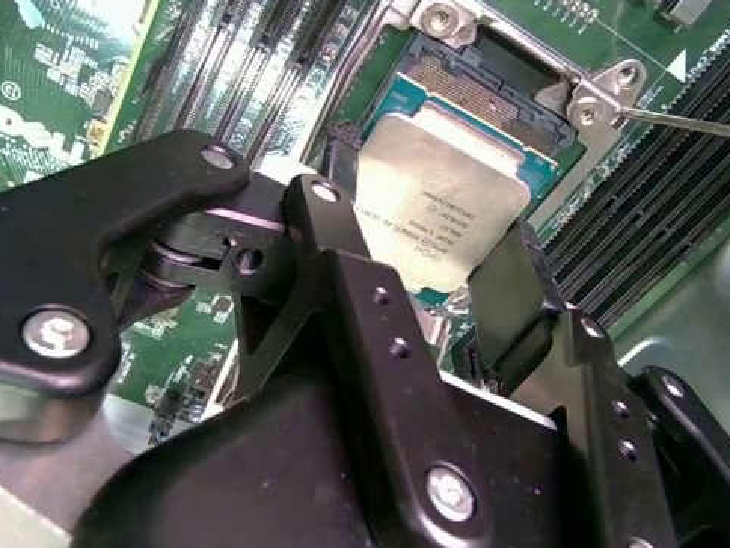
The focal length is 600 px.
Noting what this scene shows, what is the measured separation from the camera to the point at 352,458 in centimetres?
6.9

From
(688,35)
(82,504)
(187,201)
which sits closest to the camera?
(82,504)

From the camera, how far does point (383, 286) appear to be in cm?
9.0

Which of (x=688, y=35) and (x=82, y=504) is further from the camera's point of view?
(x=688, y=35)

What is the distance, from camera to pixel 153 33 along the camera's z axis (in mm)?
121

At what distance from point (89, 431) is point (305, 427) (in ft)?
0.077

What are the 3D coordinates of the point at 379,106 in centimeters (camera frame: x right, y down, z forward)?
(0.4, -4.4, 15.3)

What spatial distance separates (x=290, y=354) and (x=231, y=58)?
8.7 cm

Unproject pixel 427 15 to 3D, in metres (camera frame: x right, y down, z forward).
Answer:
(0.015, -0.061, 0.137)

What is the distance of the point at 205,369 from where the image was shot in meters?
0.218

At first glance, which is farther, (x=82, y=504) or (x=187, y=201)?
(x=187, y=201)

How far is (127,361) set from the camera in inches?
8.55

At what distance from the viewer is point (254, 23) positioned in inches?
5.63

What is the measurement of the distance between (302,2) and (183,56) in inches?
1.30

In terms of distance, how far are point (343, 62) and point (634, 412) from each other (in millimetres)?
104

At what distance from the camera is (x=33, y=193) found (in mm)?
79

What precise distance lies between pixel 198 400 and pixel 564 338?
6.09 inches

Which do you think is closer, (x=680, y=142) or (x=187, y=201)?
(x=187, y=201)

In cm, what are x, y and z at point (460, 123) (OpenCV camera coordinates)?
(2.5, -3.9, 15.3)

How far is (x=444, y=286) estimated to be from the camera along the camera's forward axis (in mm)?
165

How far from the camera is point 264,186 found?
0.119 m

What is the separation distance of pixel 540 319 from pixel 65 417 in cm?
9.5

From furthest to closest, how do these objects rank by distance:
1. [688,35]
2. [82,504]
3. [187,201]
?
1. [688,35]
2. [187,201]
3. [82,504]
